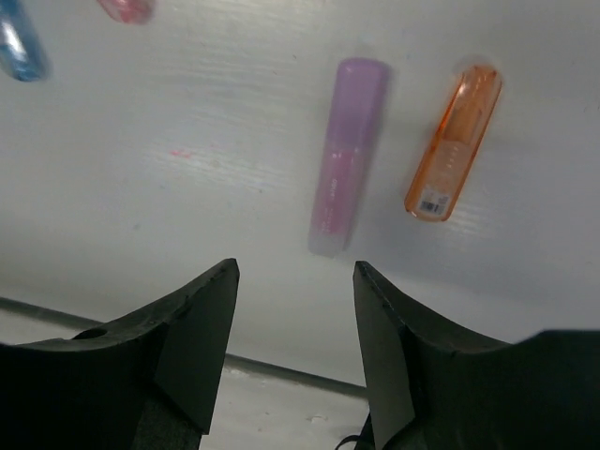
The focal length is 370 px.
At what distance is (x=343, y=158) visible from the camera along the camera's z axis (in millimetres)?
216

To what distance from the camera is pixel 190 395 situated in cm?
9.3

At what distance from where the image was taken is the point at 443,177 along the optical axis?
0.200 m

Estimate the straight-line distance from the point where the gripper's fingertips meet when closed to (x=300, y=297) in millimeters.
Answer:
126

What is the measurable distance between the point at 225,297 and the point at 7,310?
312 mm

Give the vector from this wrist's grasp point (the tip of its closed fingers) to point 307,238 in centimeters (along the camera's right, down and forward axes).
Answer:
(0.5, -0.8, 9.6)

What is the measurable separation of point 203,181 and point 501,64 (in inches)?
7.09

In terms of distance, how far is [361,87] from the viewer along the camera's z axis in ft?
0.642

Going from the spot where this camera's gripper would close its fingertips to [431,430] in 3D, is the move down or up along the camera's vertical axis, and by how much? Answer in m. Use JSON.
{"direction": "down", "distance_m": 0.017}

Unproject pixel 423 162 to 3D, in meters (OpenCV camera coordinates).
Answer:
(0.064, -0.033, 0.205)

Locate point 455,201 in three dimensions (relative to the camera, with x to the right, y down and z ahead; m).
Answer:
(0.083, -0.012, 0.207)

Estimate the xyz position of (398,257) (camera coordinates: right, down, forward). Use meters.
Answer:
(0.059, 0.023, 0.241)

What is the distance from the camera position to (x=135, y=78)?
21.2 centimetres

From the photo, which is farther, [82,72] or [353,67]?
[82,72]

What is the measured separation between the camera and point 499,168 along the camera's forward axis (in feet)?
0.671

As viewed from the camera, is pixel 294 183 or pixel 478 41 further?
pixel 294 183

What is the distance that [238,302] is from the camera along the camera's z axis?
281mm

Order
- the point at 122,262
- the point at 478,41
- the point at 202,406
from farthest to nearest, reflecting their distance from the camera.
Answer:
the point at 122,262, the point at 478,41, the point at 202,406

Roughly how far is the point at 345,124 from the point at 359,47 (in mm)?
40

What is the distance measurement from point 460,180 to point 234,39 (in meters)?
0.143

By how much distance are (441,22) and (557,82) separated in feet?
0.216

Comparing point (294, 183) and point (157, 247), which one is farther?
point (157, 247)

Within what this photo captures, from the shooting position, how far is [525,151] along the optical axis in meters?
0.198

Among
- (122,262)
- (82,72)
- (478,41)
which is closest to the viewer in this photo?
(478,41)

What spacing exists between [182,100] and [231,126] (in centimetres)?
3.2

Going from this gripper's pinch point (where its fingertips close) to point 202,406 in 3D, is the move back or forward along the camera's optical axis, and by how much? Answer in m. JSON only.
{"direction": "back", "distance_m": 0.045}

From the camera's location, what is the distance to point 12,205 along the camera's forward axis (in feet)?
0.887
